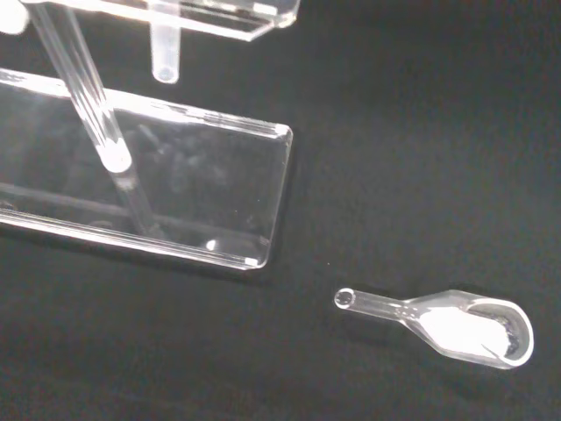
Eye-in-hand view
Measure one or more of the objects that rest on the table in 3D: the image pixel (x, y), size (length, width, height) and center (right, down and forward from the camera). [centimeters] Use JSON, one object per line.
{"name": "clear glass weighing funnel", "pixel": [458, 324], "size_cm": [10.4, 3.3, 2.3], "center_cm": [8.3, 5.8, 29.1]}

